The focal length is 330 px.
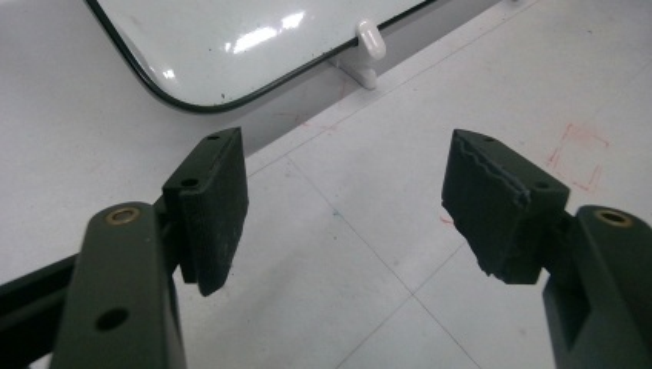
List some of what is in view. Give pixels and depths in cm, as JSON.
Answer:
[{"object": "faint red sketch", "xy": [577, 154], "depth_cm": 19.2}, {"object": "white table", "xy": [362, 246], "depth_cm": 15.4}]

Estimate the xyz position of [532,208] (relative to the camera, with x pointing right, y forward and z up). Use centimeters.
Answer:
(4.7, 7.6, -0.5)

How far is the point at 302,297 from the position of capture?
5.54 inches

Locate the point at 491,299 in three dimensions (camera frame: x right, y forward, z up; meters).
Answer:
(0.073, 0.147, -0.051)

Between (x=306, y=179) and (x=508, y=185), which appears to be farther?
(x=306, y=179)

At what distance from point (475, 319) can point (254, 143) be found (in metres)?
0.135

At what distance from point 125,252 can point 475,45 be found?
0.833 feet

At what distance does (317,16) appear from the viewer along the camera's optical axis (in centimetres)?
17.2

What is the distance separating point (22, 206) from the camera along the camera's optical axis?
0.152 meters

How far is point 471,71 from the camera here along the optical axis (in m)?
0.223

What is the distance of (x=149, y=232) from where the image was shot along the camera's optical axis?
0.069m

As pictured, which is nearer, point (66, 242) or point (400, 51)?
point (66, 242)

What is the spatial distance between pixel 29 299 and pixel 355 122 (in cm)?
15.9

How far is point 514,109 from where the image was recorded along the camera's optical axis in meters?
0.207

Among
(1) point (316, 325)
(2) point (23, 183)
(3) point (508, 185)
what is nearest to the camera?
(3) point (508, 185)

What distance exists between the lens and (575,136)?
0.655ft

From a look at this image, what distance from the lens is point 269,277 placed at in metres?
0.144

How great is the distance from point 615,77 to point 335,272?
242 millimetres
